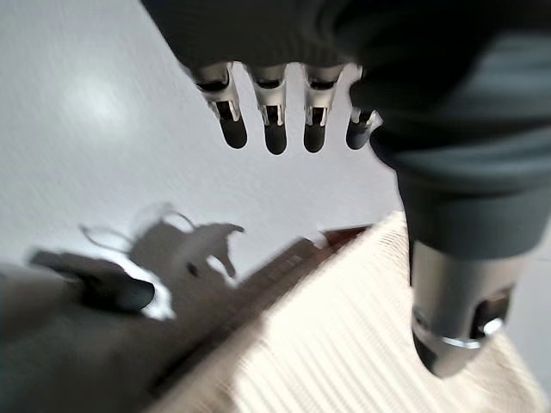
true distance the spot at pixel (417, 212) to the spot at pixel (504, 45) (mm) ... 36
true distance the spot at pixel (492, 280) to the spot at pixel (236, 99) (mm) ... 133
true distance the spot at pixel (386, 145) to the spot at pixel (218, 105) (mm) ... 103
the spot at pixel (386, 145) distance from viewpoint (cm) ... 6
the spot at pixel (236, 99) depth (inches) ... 6
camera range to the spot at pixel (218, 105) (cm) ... 14
